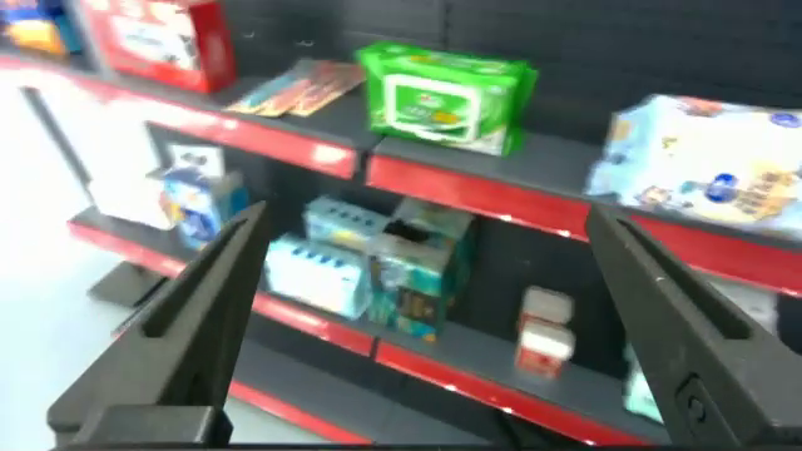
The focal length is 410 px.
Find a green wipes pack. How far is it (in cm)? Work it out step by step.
Location: (445, 94)
Endpoints: (365, 86), (520, 110)
Size in the image = sqrt((520 - 365)**2 + (110 - 86)**2) = 157 px
Real size ~ 18.9 cm
Depth = focal length * real size / size in the image = 410 * 18.9 / 157 = 49.4 cm
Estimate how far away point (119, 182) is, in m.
0.918
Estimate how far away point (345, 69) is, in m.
0.691
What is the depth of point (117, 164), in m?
1.046
